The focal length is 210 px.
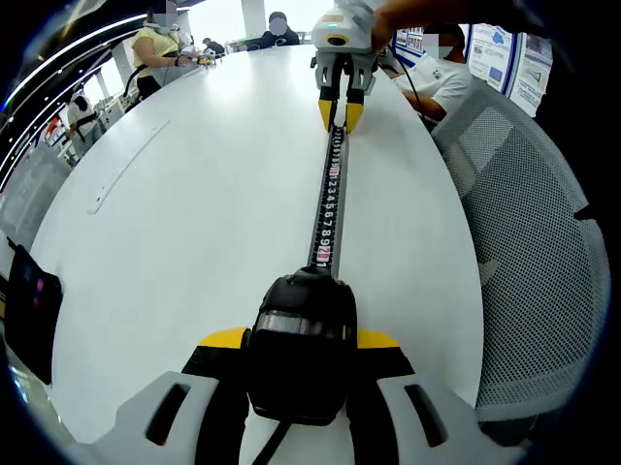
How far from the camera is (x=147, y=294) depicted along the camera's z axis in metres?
0.161

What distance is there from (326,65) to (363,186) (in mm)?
193

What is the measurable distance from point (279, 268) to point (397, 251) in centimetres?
11.1

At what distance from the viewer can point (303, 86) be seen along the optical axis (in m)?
0.422

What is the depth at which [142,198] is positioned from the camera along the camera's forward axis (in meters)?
0.237

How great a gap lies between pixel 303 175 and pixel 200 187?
5.24 inches

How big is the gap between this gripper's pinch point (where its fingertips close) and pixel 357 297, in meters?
0.061

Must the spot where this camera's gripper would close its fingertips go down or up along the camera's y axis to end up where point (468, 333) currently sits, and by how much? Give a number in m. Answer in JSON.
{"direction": "down", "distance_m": 0.036}

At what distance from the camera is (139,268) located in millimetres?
177

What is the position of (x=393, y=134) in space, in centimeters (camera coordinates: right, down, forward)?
(14.6, -17.0, 28.9)

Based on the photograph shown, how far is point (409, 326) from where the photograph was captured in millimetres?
146

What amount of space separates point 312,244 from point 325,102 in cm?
21.0

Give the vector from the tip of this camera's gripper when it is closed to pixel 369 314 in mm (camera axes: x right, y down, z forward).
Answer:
(48, 6, 39)

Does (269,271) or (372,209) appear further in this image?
(372,209)

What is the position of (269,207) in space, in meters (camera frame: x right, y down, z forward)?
(-0.038, -0.030, 0.212)

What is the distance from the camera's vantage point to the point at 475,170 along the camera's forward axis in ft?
0.699

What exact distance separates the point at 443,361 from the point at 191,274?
0.817ft

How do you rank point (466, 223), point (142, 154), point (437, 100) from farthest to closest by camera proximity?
point (437, 100) > point (142, 154) > point (466, 223)

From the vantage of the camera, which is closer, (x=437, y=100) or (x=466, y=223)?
(x=466, y=223)

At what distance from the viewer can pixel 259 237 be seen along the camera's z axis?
194mm

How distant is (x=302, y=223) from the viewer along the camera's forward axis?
201mm

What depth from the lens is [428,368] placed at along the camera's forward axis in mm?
125

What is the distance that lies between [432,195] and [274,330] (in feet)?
0.791

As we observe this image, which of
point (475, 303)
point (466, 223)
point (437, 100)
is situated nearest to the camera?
point (475, 303)

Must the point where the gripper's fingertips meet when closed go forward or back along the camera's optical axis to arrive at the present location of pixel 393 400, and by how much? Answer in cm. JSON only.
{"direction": "back", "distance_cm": 6.8}

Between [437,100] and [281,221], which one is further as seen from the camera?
[437,100]

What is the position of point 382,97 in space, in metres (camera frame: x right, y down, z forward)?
(0.184, -0.332, 0.383)
